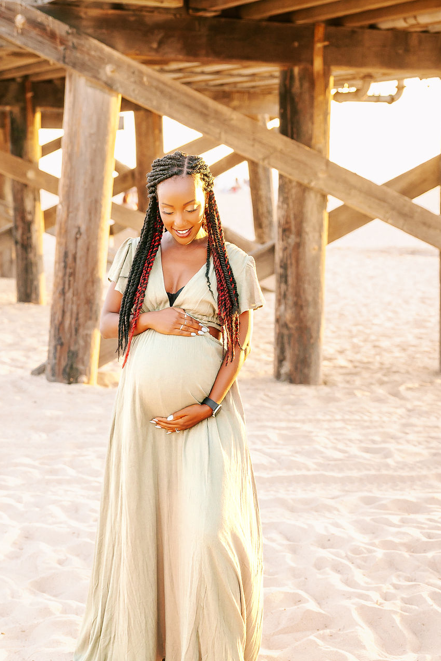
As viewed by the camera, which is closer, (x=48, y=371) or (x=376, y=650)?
(x=376, y=650)

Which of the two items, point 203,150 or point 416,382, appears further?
point 203,150

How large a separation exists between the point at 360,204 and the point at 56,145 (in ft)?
27.6

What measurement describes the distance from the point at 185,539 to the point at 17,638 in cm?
102

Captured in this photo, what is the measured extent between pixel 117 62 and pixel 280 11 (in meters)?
1.36

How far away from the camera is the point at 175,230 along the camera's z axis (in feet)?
8.07

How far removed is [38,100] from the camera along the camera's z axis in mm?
11102

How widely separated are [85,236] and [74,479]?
239 cm

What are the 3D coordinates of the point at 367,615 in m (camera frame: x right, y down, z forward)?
(0.60, 1.16, 3.22)

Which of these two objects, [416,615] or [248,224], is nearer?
[416,615]

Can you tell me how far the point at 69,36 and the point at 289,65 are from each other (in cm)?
195

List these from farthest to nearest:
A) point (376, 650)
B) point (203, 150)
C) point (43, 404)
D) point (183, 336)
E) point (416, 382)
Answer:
point (203, 150), point (416, 382), point (43, 404), point (376, 650), point (183, 336)

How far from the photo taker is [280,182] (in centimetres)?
718

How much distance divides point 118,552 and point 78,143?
4479mm

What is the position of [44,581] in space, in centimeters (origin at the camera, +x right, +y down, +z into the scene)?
(-77, 110, 343)

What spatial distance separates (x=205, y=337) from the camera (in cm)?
250

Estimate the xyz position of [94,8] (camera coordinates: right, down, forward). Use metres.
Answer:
(-0.94, -2.39, 5.96)

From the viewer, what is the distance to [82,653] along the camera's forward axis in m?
2.68

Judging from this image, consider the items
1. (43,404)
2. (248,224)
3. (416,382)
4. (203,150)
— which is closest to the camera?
(43,404)

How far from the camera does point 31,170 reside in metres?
9.78

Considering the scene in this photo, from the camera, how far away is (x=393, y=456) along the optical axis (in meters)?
5.19

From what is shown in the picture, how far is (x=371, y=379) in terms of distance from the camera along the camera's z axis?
24.3 ft

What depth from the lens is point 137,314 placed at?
2510 millimetres
